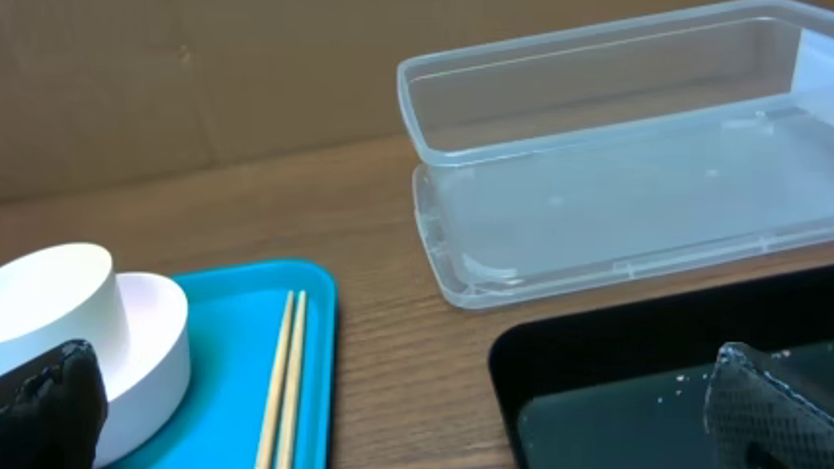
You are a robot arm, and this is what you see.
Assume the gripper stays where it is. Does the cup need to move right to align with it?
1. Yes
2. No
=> 1. Yes
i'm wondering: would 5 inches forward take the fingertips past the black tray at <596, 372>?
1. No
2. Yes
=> 1. No
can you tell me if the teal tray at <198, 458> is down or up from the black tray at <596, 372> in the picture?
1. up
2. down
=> 2. down
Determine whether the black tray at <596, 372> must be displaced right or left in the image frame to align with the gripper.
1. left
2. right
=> 1. left
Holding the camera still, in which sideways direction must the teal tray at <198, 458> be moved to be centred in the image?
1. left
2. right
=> 2. right
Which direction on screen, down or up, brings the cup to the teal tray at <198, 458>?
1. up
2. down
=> 2. down
